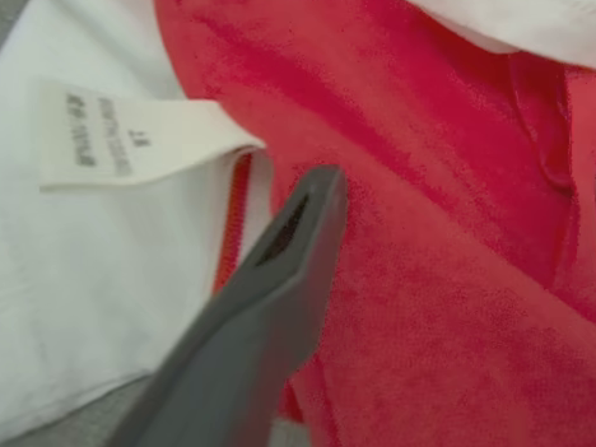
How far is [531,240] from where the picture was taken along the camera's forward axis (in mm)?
134

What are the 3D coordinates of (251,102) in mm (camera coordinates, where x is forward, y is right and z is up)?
(135, -10, 25)

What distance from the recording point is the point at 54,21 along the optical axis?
0.517ft

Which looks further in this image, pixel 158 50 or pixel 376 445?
pixel 158 50

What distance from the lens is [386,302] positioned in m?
0.125

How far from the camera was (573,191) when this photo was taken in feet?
0.446

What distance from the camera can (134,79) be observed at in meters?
0.149

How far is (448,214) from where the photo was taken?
13.3 cm

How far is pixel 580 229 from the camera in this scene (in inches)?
4.90

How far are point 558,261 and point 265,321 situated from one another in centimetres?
7.3

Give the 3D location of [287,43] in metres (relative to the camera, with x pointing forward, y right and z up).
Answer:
(0.139, -0.003, 0.039)

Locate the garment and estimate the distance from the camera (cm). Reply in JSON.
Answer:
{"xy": [550, 97], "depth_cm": 14.1}

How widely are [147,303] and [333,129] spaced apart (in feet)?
0.172

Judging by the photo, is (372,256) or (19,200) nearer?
(372,256)

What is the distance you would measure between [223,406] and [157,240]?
7.5 cm

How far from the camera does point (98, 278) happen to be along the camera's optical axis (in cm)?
14.7

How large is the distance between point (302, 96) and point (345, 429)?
0.068 metres
